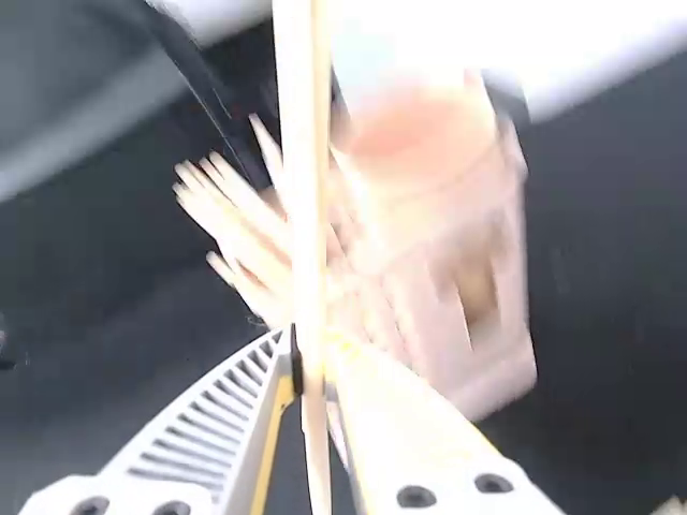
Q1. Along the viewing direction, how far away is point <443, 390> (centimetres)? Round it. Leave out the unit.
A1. 29

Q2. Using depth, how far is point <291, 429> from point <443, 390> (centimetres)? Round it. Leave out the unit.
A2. 10

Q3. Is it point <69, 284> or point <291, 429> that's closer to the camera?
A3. point <291, 429>

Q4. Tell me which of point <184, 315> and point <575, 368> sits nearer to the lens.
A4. point <575, 368>

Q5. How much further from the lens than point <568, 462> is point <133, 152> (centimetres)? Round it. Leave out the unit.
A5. 23

